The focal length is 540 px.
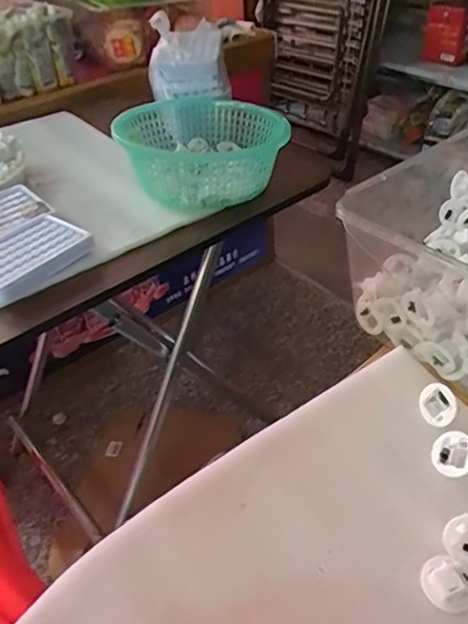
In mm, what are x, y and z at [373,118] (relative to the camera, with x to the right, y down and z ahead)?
(606, -842, 2301)

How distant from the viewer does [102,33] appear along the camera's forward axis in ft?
4.068

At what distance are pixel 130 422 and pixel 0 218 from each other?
2.456 feet

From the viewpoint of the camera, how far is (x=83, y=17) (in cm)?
123.3

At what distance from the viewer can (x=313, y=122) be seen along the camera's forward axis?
2333 mm

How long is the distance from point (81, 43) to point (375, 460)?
1.213 meters

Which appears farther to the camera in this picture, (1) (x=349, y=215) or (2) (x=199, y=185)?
(2) (x=199, y=185)

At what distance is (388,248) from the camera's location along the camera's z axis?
516mm

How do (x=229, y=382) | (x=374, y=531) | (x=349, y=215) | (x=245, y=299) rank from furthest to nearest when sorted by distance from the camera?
(x=245, y=299)
(x=229, y=382)
(x=349, y=215)
(x=374, y=531)

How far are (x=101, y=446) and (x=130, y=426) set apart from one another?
0.267 ft

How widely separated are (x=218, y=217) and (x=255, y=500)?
453mm

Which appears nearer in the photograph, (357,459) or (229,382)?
(357,459)

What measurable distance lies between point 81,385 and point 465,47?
1780 millimetres

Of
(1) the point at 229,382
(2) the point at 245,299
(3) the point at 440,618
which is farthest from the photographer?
(2) the point at 245,299

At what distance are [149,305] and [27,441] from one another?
0.494 meters

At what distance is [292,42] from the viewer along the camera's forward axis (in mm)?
2200

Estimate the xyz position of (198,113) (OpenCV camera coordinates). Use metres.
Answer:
(-0.056, -0.317, 0.861)

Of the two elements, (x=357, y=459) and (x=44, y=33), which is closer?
(x=357, y=459)

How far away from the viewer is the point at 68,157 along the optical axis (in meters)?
0.909

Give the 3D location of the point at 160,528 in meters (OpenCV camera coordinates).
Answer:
(-0.048, 0.143, 0.361)

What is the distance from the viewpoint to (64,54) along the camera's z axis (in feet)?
3.998

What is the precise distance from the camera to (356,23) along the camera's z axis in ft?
6.248

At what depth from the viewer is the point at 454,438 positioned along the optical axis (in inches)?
15.35
